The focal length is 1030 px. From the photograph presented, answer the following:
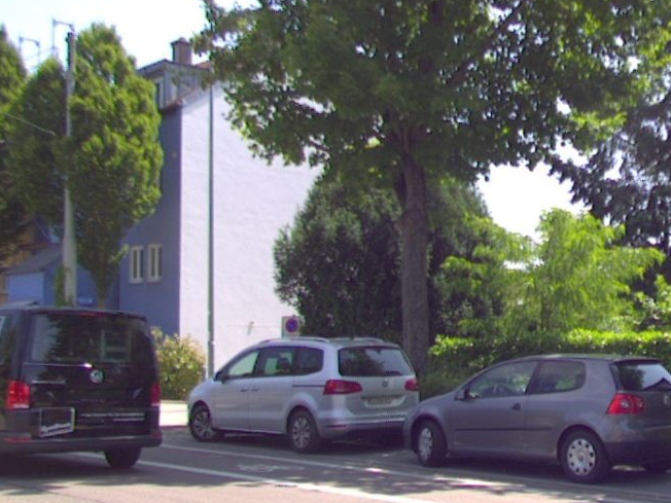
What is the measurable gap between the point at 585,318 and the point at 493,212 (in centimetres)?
375

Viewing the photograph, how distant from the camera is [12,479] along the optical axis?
37.4ft

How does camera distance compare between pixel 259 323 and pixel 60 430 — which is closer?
pixel 60 430

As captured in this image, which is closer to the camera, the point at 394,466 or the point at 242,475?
the point at 242,475

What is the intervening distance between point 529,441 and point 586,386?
102 cm

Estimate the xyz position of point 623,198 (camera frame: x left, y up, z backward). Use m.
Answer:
(-9.70, 1.82, -33.89)

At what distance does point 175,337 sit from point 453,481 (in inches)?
141

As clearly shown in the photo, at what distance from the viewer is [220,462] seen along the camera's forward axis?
14344 mm

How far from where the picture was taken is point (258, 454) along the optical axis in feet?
52.5

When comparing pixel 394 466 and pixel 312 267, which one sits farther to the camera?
pixel 312 267

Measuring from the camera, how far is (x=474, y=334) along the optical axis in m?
24.9

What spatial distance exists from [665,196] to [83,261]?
18.5 m

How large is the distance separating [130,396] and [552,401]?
4677 millimetres

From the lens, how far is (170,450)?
11493mm

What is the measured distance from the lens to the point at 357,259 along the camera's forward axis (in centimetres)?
2636

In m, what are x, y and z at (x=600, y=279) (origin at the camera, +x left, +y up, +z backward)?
(-5.70, -0.57, -21.63)

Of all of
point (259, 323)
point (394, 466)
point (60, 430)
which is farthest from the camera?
point (259, 323)

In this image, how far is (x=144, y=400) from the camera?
457 inches

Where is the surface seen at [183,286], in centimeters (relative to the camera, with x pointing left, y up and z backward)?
(475, -115, -3503)

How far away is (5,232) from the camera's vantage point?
42623mm

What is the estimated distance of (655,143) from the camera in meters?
33.6

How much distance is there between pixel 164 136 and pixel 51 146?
4.51 metres

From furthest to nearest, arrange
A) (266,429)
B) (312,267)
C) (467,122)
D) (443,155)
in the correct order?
1. (312,267)
2. (467,122)
3. (443,155)
4. (266,429)
